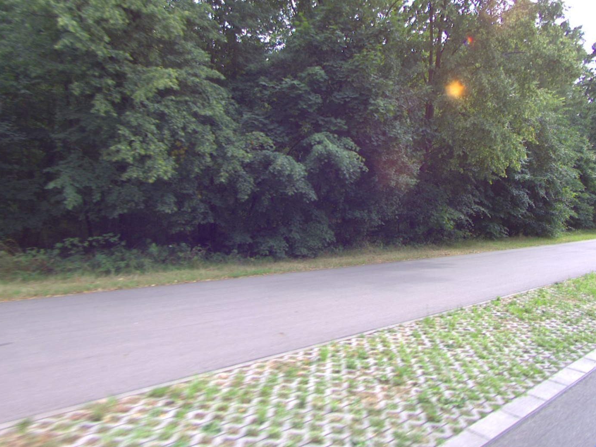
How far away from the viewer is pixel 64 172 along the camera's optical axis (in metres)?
8.69

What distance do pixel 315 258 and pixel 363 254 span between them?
5.08 ft

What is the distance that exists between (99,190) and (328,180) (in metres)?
5.80

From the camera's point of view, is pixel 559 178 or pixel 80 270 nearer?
pixel 80 270

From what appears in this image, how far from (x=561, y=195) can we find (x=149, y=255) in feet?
73.6

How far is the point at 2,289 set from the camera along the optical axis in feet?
20.6

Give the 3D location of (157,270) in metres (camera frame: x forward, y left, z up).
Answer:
(8.71, 2.89, -0.94)

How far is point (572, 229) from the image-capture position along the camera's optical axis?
97.6 feet

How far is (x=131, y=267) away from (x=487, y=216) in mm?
17252

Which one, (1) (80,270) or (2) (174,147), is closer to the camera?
(1) (80,270)

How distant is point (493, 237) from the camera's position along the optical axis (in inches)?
804

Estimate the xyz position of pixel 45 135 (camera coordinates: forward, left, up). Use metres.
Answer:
(11.15, 6.76, 2.27)

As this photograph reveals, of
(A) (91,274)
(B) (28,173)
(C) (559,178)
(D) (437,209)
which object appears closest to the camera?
(A) (91,274)

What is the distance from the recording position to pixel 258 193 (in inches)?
478

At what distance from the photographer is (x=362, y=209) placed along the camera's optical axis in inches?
520

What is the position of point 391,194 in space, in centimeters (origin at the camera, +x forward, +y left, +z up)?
(1406, -305, 91)

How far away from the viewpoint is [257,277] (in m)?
8.34

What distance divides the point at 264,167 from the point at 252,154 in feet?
1.73

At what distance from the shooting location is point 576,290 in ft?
26.6

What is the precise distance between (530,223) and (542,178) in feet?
13.9

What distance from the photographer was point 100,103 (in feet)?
26.5

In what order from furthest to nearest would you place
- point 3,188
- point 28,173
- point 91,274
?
point 28,173 → point 3,188 → point 91,274

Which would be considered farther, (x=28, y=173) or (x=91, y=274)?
(x=28, y=173)
